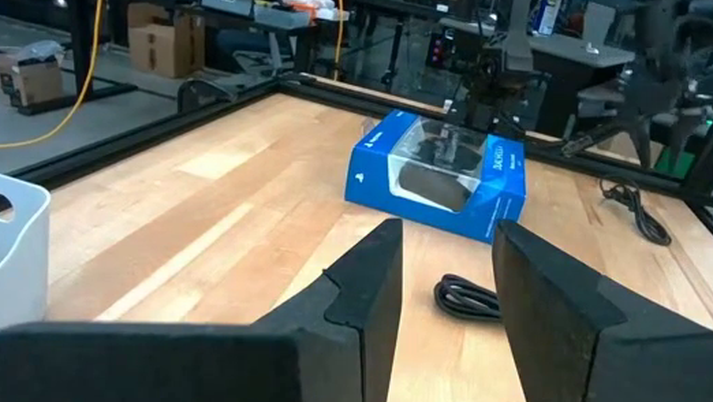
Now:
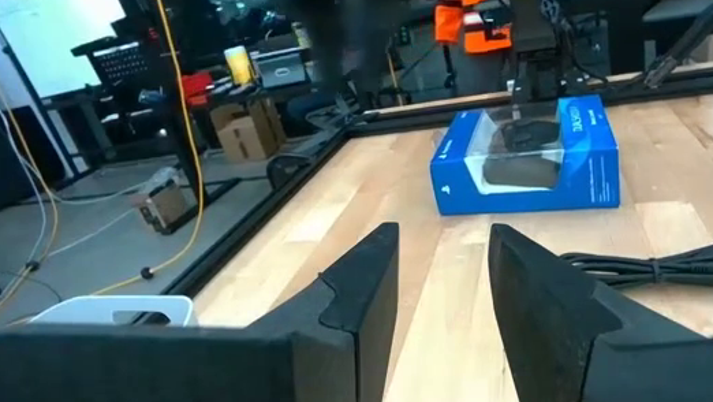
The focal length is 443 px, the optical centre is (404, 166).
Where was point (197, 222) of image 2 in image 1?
[68, 114]
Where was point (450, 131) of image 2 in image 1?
[381, 124]
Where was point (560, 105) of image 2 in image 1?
[488, 141]
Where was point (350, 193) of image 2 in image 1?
[260, 146]
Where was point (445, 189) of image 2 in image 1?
[359, 176]
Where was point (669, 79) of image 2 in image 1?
[580, 155]
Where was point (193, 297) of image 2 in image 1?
[49, 192]
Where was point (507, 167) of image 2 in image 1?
[423, 177]
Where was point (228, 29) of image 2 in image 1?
out of view
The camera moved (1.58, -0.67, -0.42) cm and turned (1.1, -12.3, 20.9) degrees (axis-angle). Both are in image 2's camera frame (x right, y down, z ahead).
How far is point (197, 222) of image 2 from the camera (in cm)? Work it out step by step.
In image 1: (68, 114)
Lens distortion: small
Corrected for the turn = (68, 114) rotated by (-1.1, 12.3, -20.9) degrees = (201, 221)
Disparity in x = 201 - 197 = 4 px, too small to triangulate
Depth ≈ 287.0 cm
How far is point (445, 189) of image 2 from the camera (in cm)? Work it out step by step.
In image 1: (359, 176)
Lens distortion: small
Corrected for the turn = (359, 176) rotated by (-1.1, 12.3, -20.9) degrees = (460, 183)
Disparity in x = 460 - 445 = 15 px
Pixels from centre = 460 - 404 = 56 px
Depth = (focal length × move right - pixels from centre × move ahead) / disparity = (443 × 1.58 - 56 × (-0.42)) / 15 = (699.94 - (-23.52)) / 15 = 723.46 / 15 = 48.2 cm
